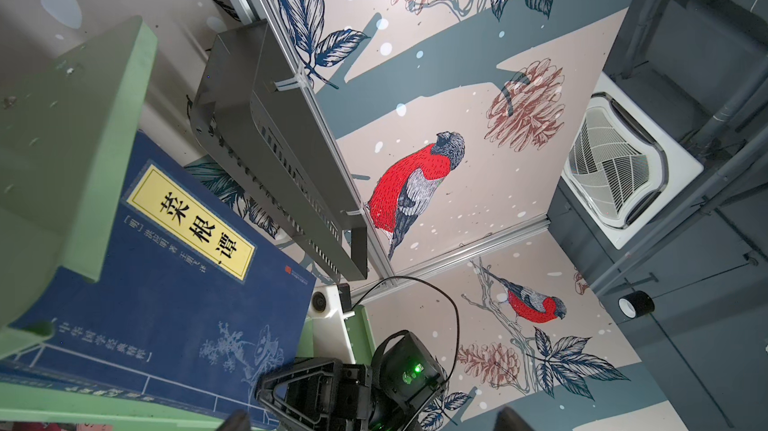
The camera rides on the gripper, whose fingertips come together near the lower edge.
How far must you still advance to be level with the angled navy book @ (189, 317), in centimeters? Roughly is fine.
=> Approximately 10 centimeters.
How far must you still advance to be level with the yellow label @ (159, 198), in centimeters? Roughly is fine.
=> Approximately 13 centimeters.
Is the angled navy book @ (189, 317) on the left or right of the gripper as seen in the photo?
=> Left.
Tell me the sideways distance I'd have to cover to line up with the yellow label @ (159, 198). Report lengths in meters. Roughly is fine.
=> Left by 0.14 meters.
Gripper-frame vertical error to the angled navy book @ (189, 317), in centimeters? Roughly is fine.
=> Down by 4 centimeters.
